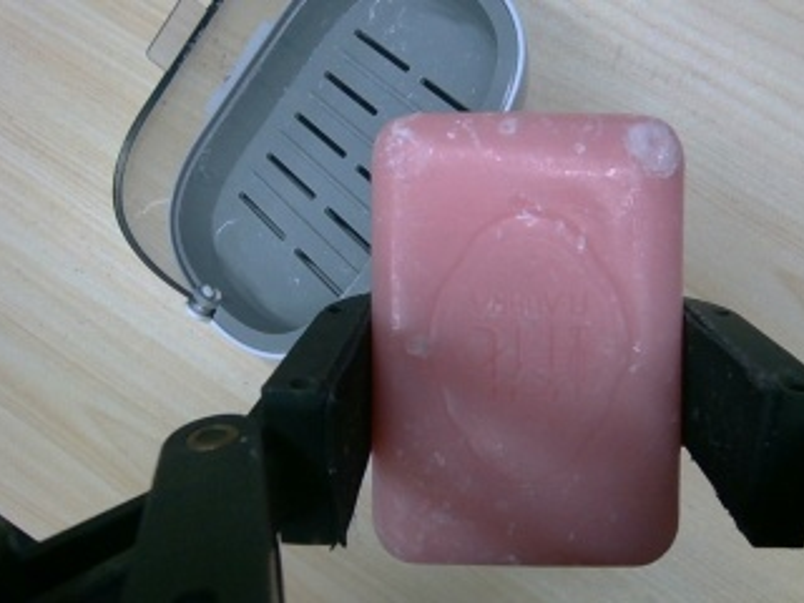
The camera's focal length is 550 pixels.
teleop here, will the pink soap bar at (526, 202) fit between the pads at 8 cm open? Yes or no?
yes
